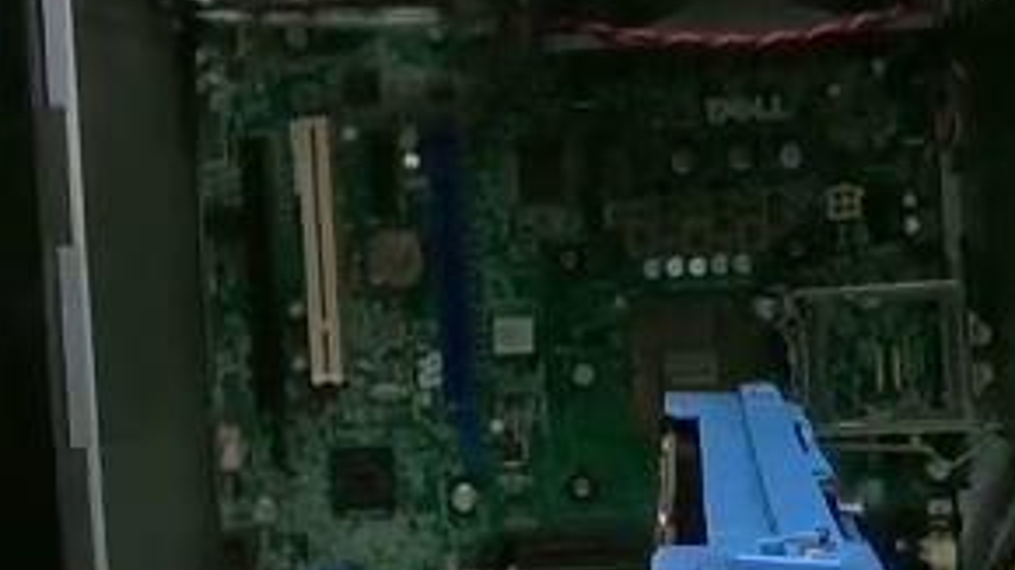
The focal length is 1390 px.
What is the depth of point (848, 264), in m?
0.457
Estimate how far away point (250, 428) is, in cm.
45.3
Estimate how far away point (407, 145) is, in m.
0.443
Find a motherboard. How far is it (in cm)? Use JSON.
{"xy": [481, 239], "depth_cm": 45.5}
